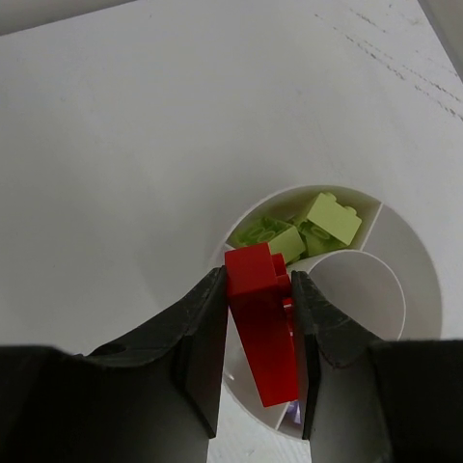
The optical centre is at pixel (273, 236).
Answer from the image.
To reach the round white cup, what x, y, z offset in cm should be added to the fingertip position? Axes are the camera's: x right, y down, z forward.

(9.8, 1.8, 9.4)

